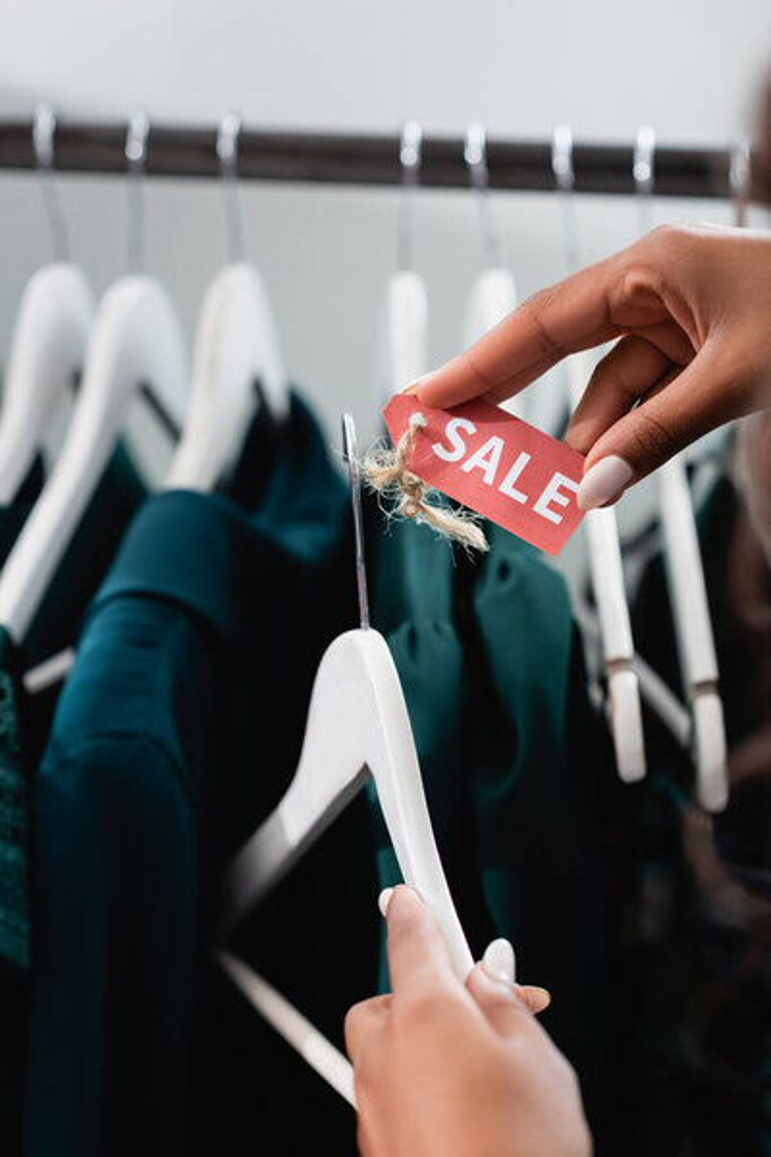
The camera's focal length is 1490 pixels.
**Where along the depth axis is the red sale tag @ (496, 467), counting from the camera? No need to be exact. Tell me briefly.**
About 46 centimetres.

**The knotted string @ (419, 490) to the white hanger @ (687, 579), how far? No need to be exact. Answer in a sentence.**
The distance is about 20 centimetres.

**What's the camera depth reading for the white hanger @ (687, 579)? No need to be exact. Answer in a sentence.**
I'd estimate 63 centimetres.

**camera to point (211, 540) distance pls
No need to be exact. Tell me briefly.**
Around 64 centimetres.

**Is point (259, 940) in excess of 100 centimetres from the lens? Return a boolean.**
False

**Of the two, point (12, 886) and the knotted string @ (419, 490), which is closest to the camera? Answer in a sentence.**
Pretty sure it's the knotted string @ (419, 490).

